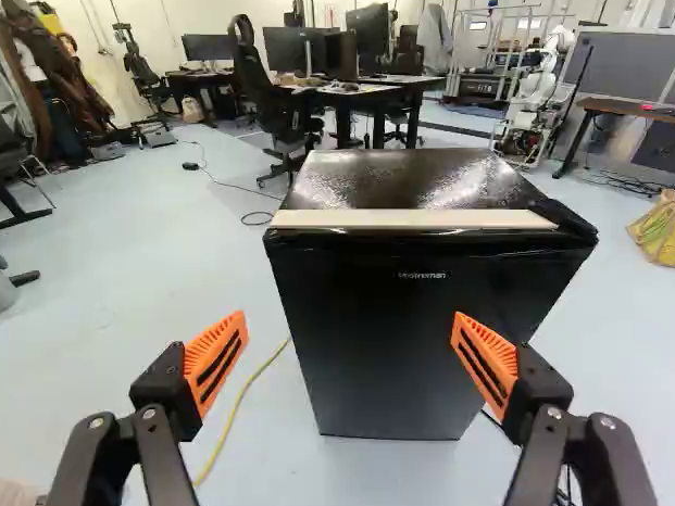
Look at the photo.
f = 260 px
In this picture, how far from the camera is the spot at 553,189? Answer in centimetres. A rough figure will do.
224 centimetres.
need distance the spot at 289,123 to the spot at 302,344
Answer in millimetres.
1982 millimetres.
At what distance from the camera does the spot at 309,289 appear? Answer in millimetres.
427 millimetres.
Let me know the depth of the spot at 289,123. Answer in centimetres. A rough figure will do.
208 centimetres.
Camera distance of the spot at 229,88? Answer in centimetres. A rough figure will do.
475 centimetres.
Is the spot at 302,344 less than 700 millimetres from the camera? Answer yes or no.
Yes.
